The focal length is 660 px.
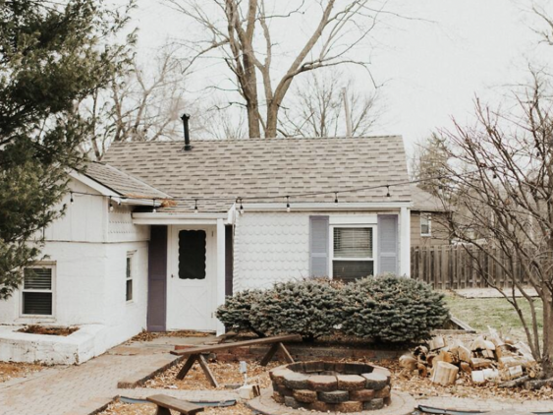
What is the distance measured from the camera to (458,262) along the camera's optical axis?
23.1 m

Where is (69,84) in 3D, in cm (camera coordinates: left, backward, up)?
(309, -971, 184)

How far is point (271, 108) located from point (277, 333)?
16874 millimetres

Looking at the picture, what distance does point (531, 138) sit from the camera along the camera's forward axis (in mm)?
11104

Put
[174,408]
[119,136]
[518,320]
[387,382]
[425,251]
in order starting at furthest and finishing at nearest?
[119,136]
[425,251]
[518,320]
[387,382]
[174,408]

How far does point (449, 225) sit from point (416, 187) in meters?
26.5

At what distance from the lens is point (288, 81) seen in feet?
89.0

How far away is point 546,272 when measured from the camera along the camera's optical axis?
891 centimetres

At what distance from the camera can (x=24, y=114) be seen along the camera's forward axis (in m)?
9.99

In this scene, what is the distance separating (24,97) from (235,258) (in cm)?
563

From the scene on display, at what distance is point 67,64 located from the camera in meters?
9.58

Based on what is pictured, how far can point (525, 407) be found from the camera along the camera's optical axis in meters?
7.95

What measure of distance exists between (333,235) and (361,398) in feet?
21.6

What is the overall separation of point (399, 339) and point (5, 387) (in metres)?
6.13

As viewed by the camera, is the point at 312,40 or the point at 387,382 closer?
the point at 387,382

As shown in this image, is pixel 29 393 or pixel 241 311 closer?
pixel 29 393

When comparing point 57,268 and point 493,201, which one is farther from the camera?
point 57,268

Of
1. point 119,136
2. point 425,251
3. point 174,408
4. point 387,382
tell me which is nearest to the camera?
point 174,408

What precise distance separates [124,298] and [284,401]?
594cm

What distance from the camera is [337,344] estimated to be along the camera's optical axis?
1187cm

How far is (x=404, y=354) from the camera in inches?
439

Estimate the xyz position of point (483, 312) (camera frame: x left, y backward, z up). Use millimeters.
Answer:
(-5173, -16822, -2616)

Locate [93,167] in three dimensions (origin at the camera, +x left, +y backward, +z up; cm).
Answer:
(388, -1386, 85)
